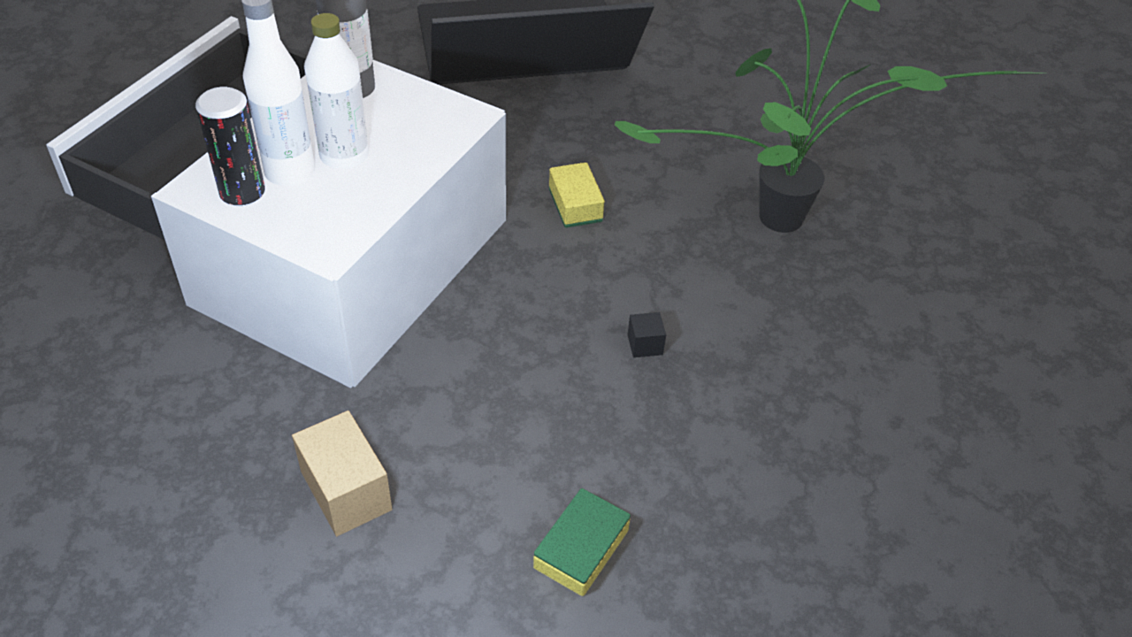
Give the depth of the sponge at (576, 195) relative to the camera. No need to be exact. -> The distance from the camera to the sponge at (576, 195) comes out to 5 ft.
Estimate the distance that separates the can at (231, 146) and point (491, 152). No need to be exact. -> The segment joining the can at (231, 146) and point (491, 152) has a length of 1 ft.
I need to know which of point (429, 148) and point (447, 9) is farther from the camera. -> Ranking point (429, 148) and point (447, 9) by depth, the farther comes out as point (447, 9).
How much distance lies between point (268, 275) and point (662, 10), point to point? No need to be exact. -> The estimated distance from point (662, 10) to point (268, 275) is 3 ft.
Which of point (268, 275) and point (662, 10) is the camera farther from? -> As for point (268, 275) and point (662, 10), the farther away is point (662, 10).
